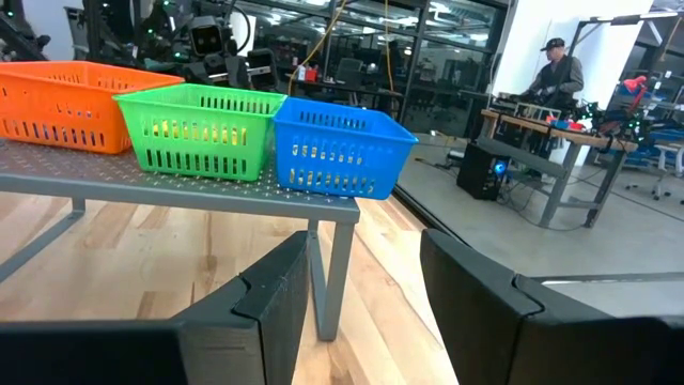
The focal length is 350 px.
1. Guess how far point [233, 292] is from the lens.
6.7 centimetres
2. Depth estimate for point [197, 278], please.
37.0 centimetres
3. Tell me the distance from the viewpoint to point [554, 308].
6.1 centimetres
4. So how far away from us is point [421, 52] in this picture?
490.8 centimetres
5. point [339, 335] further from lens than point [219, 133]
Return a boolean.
true
